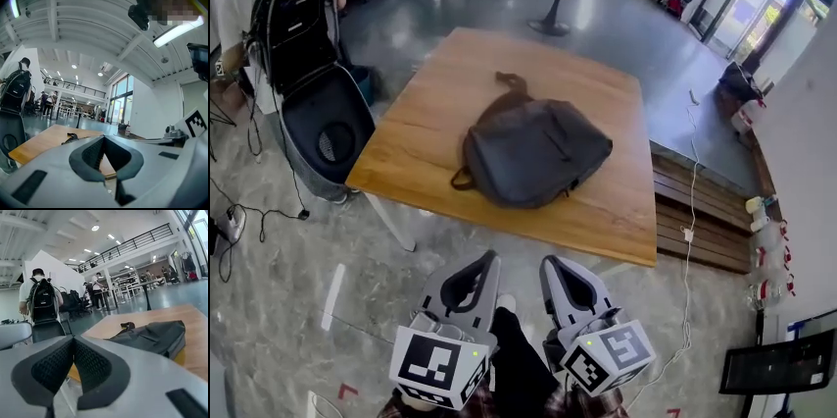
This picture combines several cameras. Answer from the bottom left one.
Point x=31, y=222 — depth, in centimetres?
97.8 centimetres
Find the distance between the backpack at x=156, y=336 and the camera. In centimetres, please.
57.4 centimetres
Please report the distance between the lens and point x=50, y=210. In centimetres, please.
98.3 centimetres
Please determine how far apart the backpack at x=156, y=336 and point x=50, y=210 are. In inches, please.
95.6 inches
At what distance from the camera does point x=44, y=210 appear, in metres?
0.927 metres
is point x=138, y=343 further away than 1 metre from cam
no
